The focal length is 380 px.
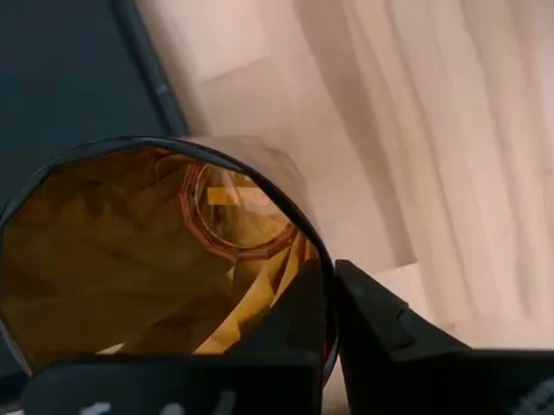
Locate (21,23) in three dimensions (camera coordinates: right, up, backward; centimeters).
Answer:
(-15.8, 11.4, -23.8)

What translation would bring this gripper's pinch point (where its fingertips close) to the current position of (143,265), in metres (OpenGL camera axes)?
(-0.067, -0.003, -0.037)

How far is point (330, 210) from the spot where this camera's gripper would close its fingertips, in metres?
0.15

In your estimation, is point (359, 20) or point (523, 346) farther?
point (523, 346)

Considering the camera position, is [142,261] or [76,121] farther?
[76,121]

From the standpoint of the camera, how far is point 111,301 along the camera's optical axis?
0.431ft

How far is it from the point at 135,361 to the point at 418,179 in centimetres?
24.0

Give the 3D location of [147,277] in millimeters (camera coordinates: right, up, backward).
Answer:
(-49, -26, -143)

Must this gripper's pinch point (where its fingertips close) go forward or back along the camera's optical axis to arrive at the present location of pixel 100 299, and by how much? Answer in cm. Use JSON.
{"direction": "forward", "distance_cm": 2.2}

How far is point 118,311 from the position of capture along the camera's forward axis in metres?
0.13

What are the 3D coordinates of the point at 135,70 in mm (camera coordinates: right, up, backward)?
(-87, 85, -236)

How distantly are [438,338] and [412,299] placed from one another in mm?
227

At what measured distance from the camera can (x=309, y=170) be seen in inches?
9.99

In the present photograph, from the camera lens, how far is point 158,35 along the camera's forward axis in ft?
0.79

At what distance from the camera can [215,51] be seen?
0.785ft

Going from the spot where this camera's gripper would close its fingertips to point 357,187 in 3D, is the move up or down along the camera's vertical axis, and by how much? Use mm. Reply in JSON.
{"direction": "up", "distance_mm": 33}

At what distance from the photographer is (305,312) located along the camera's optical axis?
71 mm

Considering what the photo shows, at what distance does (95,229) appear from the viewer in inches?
5.40

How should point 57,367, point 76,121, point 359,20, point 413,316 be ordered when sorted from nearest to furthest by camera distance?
point 57,367 < point 413,316 < point 359,20 < point 76,121

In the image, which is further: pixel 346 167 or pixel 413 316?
pixel 346 167

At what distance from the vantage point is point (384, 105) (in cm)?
23.6

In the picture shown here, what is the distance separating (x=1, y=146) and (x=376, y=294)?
0.920 feet

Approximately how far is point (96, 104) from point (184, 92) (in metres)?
0.06

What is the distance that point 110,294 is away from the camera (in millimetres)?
133

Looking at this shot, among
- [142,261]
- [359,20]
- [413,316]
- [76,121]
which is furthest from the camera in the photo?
[76,121]

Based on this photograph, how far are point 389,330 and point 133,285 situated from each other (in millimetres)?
104
